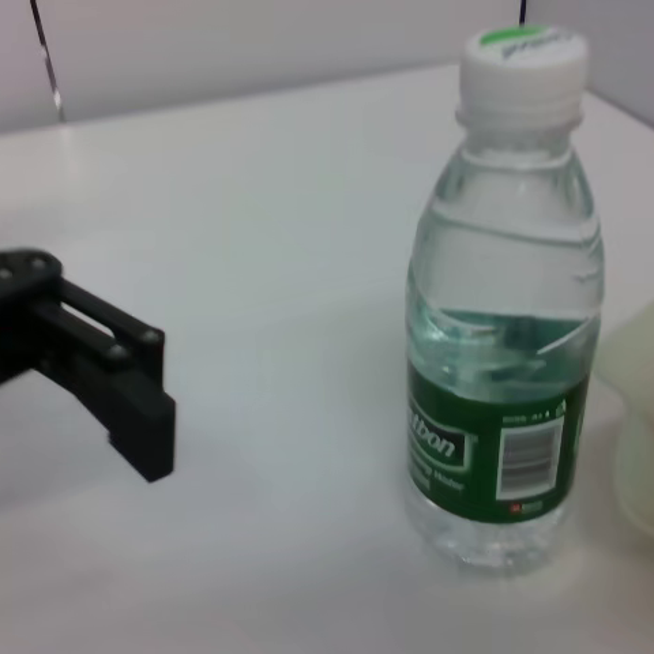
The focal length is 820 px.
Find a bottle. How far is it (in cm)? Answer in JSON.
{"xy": [503, 293], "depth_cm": 22.8}
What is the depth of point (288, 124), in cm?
65.4
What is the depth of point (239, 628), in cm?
27.7
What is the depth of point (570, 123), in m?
0.21
